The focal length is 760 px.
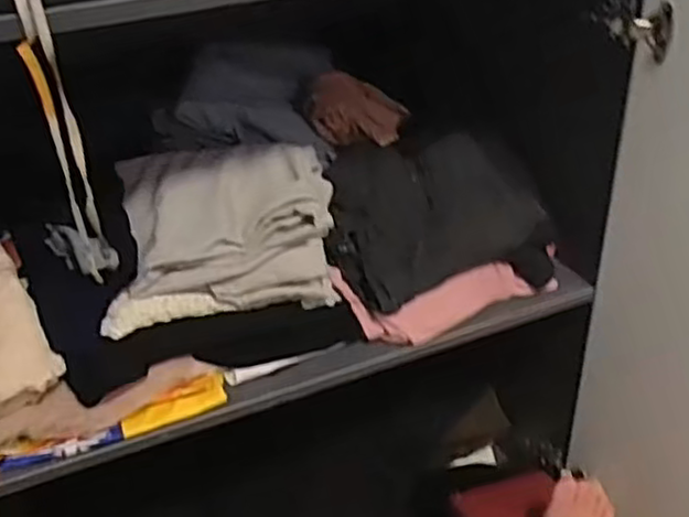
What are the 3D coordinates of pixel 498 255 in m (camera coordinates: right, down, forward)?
(0.213, -0.003, 1.053)

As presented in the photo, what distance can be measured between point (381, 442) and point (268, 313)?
0.464 m

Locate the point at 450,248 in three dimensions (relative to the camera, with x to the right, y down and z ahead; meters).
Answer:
(0.143, -0.012, 1.033)

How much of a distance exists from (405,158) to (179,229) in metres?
0.344

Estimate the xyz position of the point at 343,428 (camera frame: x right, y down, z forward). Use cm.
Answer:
(-0.1, 28.4, 124.7)

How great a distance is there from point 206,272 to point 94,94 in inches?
14.56

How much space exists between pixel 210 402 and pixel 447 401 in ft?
1.963

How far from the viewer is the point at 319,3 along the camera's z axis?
3.973 feet

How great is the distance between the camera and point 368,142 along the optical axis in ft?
3.444

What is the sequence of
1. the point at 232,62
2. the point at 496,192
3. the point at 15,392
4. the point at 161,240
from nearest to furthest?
the point at 15,392 < the point at 161,240 < the point at 496,192 < the point at 232,62

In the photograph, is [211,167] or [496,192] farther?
[496,192]

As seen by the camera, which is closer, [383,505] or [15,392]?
[15,392]

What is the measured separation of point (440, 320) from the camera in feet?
3.184

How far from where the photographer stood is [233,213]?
0.864 meters

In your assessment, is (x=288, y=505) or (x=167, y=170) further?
(x=288, y=505)

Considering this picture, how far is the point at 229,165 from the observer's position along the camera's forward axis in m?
0.912

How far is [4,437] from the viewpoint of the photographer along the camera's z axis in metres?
0.769

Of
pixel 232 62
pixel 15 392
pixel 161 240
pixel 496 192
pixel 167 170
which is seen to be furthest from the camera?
pixel 232 62

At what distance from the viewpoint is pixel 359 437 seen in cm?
125.2

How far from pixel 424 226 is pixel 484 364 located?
1.408 ft

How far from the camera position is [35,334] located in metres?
0.789

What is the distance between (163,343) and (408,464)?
590 mm

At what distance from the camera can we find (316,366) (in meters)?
0.933
